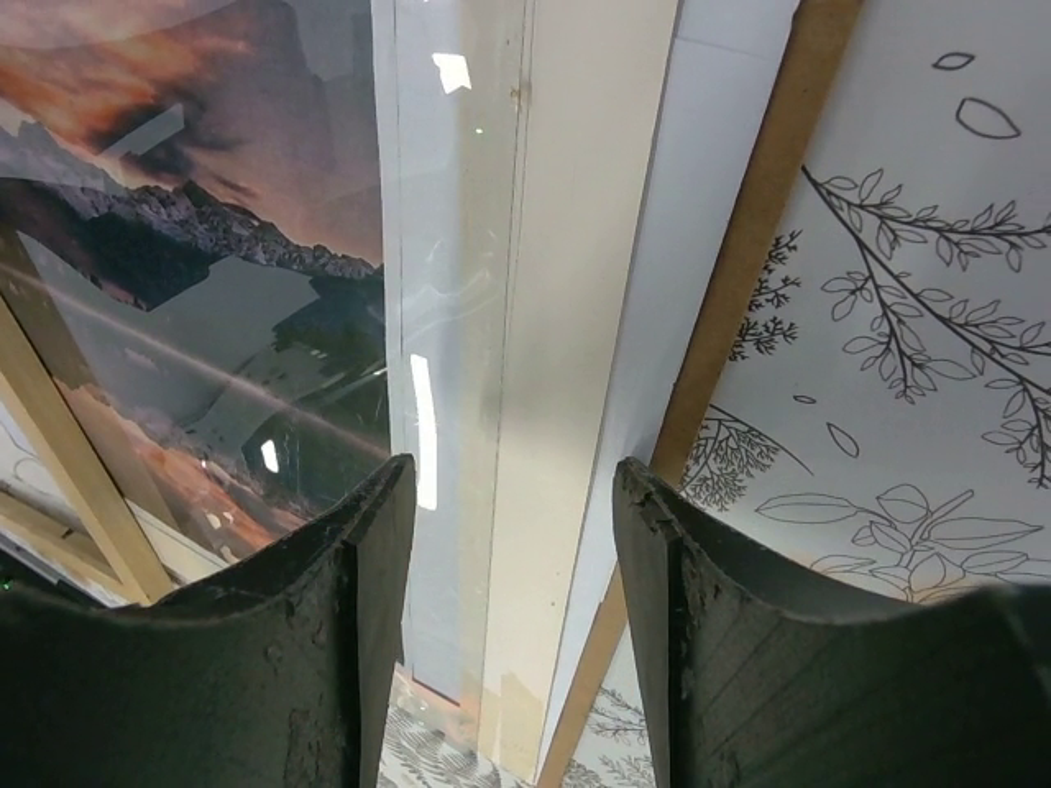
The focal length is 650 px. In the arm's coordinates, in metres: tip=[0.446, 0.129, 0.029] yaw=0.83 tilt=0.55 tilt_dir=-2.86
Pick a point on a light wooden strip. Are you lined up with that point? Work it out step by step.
Light wooden strip: at (30, 394)
Spot straight below the gripper: (541, 436)
Gap right in the image ~ -0.246 m
Gap up in the image ~ -0.060 m (measured parallel to the ground, though from here the point appears above the landing spot)
Image right, in the arm's axes = (cos(yaw), sin(yaw)) = (cos(0.83), sin(0.83)) = (0.675, 0.738)
Image up, in the arm's axes = (-sin(yaw), cos(yaw)) = (-0.738, 0.675)
Move = gap right * image right + gap up * image up = -0.246 * (0.675, 0.738) + (-0.060) * (-0.738, 0.675) = (-0.122, -0.222) m
Goal = tip + move = (0.446, 0.129) + (-0.122, -0.222) = (0.324, -0.093) m
Distance to move = sqrt((-0.122)**2 + (-0.222)**2) = 0.253 m
Lined up (within 0.02 m)? 0.253 >= 0.02, so no
